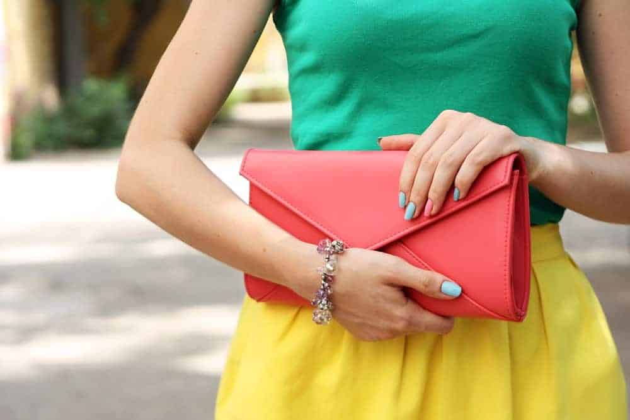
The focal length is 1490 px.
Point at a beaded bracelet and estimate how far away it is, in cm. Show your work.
Location: (326, 280)
Edges: (320, 324), (332, 240)
Size in the image = sqrt((332 - 320)**2 + (324 - 240)**2) = 85 px
Actual size ~ 7.5 cm
Distance from the camera = focal length * actual size / size in the image = 1490 * 7.5 / 85 = 131.5 cm
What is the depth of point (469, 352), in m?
1.40
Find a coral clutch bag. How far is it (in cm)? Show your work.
Location: (380, 223)
Edges: (242, 173), (529, 256)
Size in the image = sqrt((529 - 242)**2 + (256 - 173)**2) = 299 px
Actual size ~ 26.4 cm
Distance from the camera = focal length * actual size / size in the image = 1490 * 26.4 / 299 = 131.6 cm
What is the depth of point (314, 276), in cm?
130.9
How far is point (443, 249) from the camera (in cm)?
130.8
